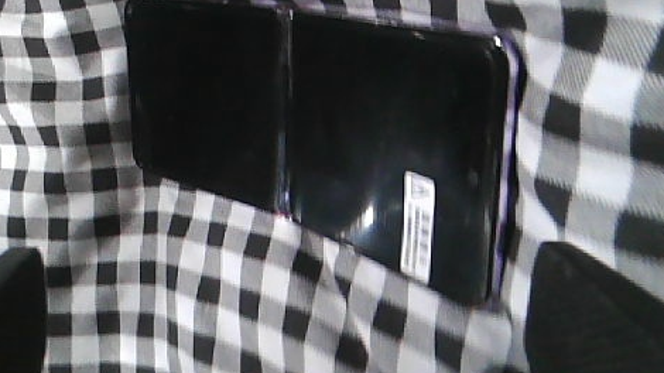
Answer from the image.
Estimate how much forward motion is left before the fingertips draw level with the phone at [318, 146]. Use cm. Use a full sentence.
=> The approach-axis offset between the TCP and the phone at [318, 146] is 11.3cm.
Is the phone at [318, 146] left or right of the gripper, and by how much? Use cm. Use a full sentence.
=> To line the gripper up with the phone at [318, 146], it needs to move 0.9cm right.
